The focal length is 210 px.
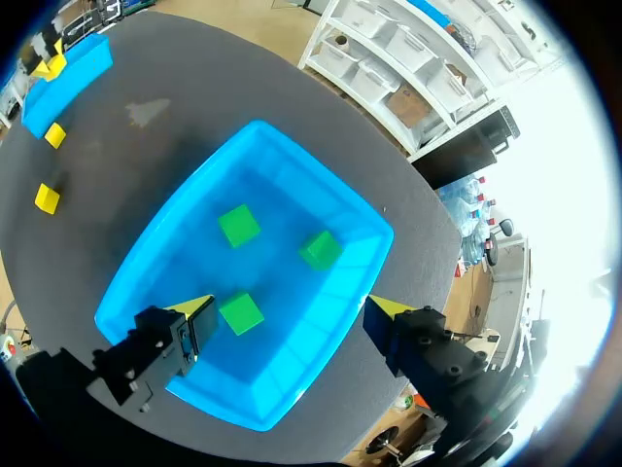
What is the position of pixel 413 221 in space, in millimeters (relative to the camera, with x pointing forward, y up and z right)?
(289, 10, 180)

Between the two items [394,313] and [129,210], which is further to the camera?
[129,210]

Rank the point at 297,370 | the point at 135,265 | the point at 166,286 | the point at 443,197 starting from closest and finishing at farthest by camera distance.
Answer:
the point at 135,265
the point at 297,370
the point at 166,286
the point at 443,197

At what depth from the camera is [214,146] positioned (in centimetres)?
21.6

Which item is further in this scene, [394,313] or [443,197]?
[443,197]

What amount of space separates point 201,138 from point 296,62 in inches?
66.11

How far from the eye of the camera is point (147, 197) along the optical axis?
7.11 inches

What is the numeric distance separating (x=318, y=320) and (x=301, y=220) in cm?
10.6

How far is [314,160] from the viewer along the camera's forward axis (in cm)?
17.2

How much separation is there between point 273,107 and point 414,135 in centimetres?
147.4

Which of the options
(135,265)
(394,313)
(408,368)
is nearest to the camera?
(408,368)

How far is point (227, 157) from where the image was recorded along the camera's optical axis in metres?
0.15

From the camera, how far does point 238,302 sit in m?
0.16

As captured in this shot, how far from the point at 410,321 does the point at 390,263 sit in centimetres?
20.8

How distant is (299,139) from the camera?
0.25 m

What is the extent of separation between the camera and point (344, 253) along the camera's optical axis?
0.22 m

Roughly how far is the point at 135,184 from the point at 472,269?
2.48 m

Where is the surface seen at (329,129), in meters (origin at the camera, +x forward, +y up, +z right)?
(0.272, 0.142, 0.044)

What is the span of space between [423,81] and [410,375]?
143.8 cm

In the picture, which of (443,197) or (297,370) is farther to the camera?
(443,197)

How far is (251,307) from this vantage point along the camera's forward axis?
161 mm

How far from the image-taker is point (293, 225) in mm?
220

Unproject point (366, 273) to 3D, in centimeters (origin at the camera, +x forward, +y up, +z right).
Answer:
(16.6, -3.9, 5.8)
